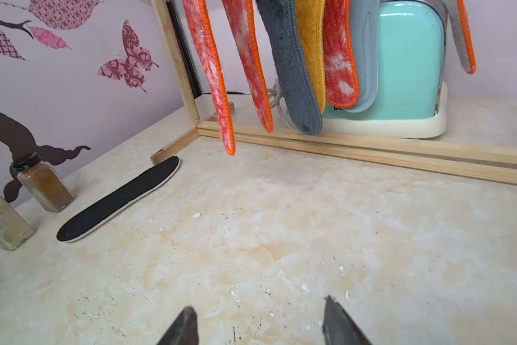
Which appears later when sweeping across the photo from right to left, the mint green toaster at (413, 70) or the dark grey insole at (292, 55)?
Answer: the dark grey insole
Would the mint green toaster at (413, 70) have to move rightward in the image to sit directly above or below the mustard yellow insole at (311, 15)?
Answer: no
